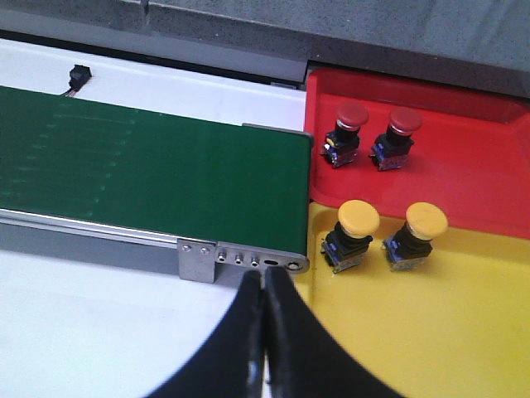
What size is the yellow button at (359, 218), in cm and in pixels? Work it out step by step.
Physical size ≈ 3.6 cm
Endpoints: (350, 200), (367, 235)
Apparent size = √((367 − 350)² + (235 − 200)²) = 39 px
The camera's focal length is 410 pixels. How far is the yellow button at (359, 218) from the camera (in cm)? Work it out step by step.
Depth = focal length × physical size ÷ apparent size = 410 × 3.6 ÷ 39 = 37.8 cm
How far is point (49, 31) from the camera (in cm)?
59.0
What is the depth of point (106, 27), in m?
0.56
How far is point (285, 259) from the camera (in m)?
0.34
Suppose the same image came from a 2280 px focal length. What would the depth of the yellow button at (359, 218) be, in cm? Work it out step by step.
Depth = focal length × physical size ÷ apparent size = 2280 × 3.6 ÷ 39 = 210.5 cm
